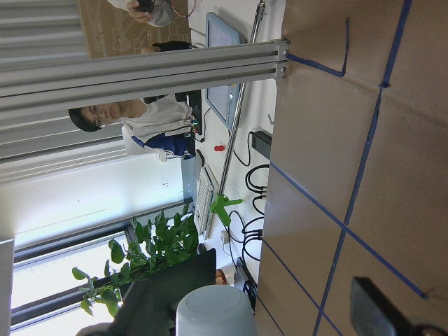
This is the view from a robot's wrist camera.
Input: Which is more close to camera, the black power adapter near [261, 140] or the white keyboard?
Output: black power adapter
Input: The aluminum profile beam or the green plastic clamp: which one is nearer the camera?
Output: aluminum profile beam
